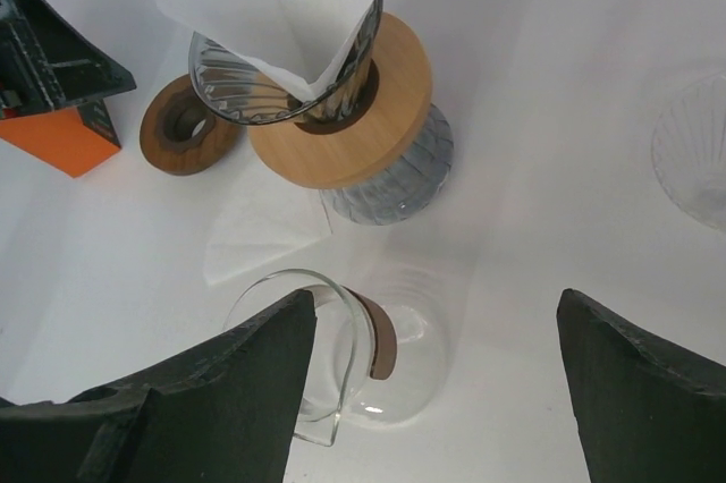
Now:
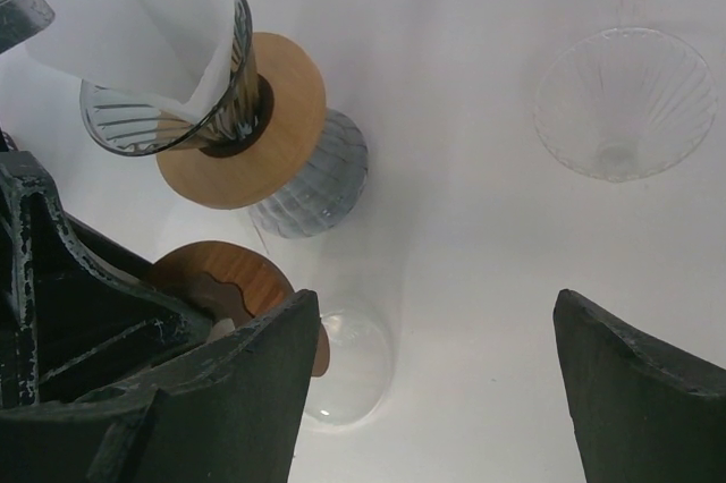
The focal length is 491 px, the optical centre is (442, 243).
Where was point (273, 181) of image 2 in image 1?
[367, 169]
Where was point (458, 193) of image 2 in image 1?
[542, 207]
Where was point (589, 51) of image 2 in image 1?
[721, 87]
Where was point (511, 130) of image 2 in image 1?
[607, 152]
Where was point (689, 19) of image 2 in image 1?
out of view
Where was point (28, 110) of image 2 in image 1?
[113, 45]
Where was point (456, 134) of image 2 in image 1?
[548, 145]
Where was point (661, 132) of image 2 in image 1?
out of view
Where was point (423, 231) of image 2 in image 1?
[498, 241]
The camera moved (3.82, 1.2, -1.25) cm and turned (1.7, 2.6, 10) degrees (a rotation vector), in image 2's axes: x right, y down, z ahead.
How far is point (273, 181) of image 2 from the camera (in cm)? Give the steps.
Same point in image 1: (367, 169)
Lens distortion: small
Corrected for the turn = (367, 169) rotated by (-1.7, -2.6, -10) degrees = (334, 199)
Disparity in x = 334 − 273 = 61 px
Pixels from centre = 334 − 442 = -108 px
Depth = (focal length × move right − pixels from centre × move ahead) / disparity = (491 × 3.82 − (-108) × (-1.25)) / 61 = (1875.62 − 135) / 61 = 1740.62 / 61 = 28.5 cm
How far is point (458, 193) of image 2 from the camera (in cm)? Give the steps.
Same point in image 1: (542, 207)
Lens distortion: small
Corrected for the turn = (542, 207) rotated by (-1.7, -2.6, -10) degrees = (513, 207)
Disparity in x = 513 − 458 = 55 px
Pixels from centre = 513 − 442 = 71 px
Depth = (focal length × move right − pixels from centre × move ahead) / disparity = (491 × 3.82 − 71 × (-1.25)) / 55 = (1875.62 − (-88.75)) / 55 = 1964.37 / 55 = 35.7 cm
